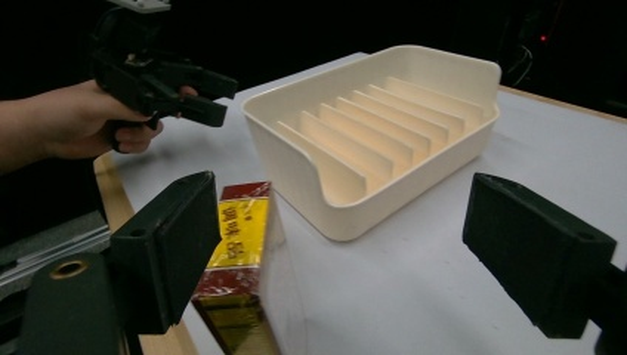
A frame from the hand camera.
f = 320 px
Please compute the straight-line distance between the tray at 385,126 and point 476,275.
150 mm.

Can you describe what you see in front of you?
A cream-coloured rack with a row of upright dividers sits on a white table, and a red and yellow box stands near my left gripper jaw. On the left, a person's hand holds another black gripper. The background is mostly dark.

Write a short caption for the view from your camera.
A cream divided rack and a small red and yellow box on a white table, seen between two black gripper jaws.

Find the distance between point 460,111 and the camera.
325 mm.

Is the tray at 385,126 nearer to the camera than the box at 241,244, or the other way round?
The box.

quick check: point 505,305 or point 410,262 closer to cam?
Point 505,305.

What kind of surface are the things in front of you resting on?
A white tabletop with a wooden edge.

